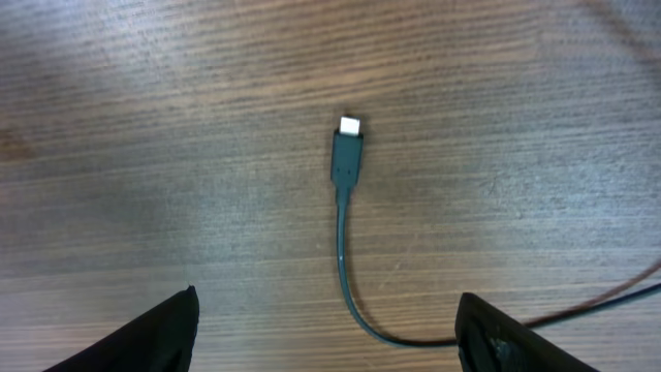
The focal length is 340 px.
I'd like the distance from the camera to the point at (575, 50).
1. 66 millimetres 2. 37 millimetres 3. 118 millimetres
3.
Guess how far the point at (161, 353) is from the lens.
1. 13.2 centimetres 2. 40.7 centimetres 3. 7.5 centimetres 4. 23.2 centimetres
3.
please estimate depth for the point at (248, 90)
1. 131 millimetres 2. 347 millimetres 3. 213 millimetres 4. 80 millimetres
1.
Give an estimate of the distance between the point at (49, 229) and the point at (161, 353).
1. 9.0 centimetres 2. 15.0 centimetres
2.
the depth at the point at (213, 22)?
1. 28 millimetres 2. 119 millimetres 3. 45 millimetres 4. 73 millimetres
2.
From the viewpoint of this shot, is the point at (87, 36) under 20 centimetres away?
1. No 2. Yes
2.
